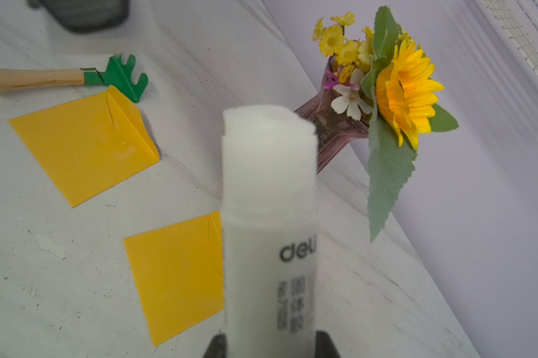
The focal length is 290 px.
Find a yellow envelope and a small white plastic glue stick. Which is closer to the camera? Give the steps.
Yellow envelope: pixel (91, 145), depth ≈ 34.5 cm
Small white plastic glue stick: pixel (286, 265), depth ≈ 6.7 cm
Depths: 6.7 < 34.5
Answer: small white plastic glue stick
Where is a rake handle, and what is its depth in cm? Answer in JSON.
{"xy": [3, 80], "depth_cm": 30.2}
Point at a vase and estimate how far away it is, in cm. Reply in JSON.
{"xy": [338, 129], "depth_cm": 30.0}
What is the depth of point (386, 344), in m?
0.467
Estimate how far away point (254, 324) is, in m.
0.070
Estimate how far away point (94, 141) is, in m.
0.349
